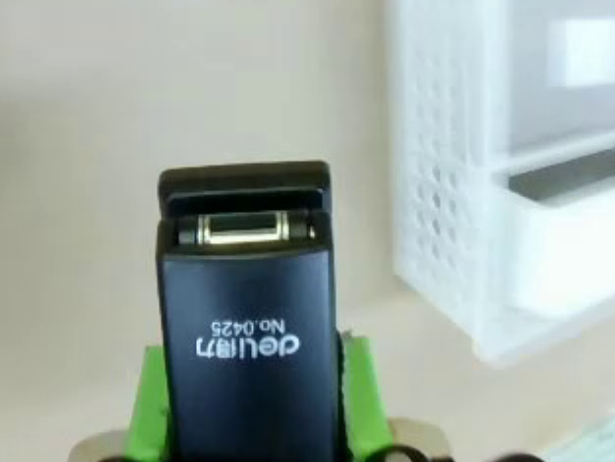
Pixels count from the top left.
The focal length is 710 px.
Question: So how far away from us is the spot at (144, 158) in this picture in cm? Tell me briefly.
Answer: 26.4 cm.

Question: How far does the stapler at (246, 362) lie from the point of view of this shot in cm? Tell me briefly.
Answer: Estimated at 11.2 cm.

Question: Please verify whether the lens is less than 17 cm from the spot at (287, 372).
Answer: Yes

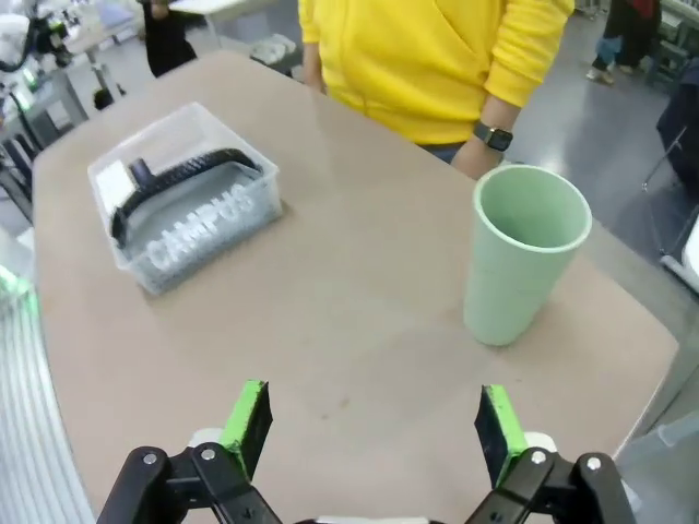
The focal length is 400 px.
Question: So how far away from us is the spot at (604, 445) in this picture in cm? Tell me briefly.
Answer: 24.0 cm.

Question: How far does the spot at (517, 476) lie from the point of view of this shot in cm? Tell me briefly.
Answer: Estimated at 8.1 cm.

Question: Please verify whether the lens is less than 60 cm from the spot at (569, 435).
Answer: Yes

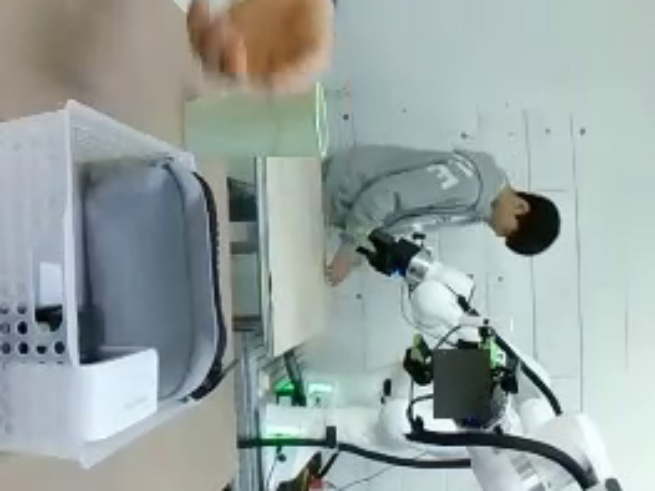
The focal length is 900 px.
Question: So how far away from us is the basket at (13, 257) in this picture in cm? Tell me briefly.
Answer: 50.5 cm.

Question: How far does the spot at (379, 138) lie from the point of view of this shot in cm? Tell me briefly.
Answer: Estimated at 421.6 cm.

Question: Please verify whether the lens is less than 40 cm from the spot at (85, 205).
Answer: No

